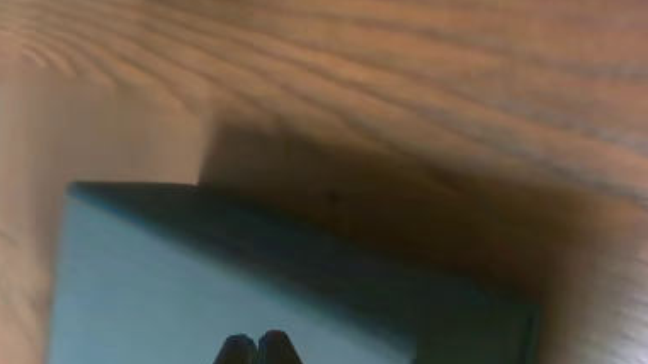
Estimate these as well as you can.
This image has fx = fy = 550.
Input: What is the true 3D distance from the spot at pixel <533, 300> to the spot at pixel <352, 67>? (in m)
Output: ~0.121 meters
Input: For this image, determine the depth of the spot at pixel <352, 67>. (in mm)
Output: ~253 millimeters
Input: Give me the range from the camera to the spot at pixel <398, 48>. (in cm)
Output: ~23.8 centimeters
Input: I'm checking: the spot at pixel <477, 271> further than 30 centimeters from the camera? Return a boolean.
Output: false
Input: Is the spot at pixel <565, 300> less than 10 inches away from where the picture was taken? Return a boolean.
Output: true
